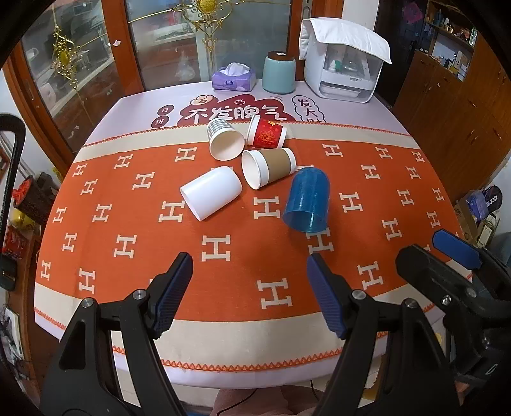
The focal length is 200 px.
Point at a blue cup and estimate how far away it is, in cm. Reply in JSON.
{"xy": [306, 199], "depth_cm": 29.5}
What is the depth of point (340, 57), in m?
0.470
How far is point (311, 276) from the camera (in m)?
0.109
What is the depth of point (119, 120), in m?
0.530
